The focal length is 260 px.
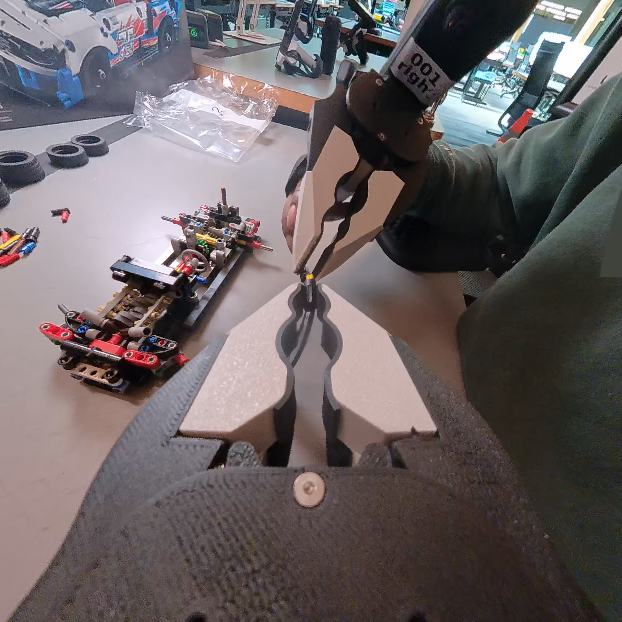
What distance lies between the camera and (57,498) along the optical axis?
152mm

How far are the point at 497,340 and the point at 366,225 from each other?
172 mm

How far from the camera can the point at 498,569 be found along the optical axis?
41mm

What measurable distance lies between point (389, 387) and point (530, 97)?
393.3 cm

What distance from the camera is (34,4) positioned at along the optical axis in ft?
1.16

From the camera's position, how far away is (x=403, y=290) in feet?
1.06

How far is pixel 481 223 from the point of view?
1.118 ft

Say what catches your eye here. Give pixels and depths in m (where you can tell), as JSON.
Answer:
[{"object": "half-built car chassis", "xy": [151, 303], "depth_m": 0.211}, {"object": "empty clear bag", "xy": [201, 114]}, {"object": "counter", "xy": [101, 437], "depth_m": 0.174}]

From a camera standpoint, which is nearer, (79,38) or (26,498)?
(26,498)

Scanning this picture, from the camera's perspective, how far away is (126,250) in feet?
0.93

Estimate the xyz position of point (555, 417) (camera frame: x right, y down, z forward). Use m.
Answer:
(0.172, 0.075, 0.183)

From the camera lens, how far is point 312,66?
2.231ft

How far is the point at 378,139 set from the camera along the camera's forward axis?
0.597ft

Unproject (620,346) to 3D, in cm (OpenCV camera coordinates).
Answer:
(19.4, 2.2, 16.4)

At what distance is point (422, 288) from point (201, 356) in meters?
0.31

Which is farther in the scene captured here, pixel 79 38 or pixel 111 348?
pixel 79 38

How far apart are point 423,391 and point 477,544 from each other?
0.116 feet

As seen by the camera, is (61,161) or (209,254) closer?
(209,254)
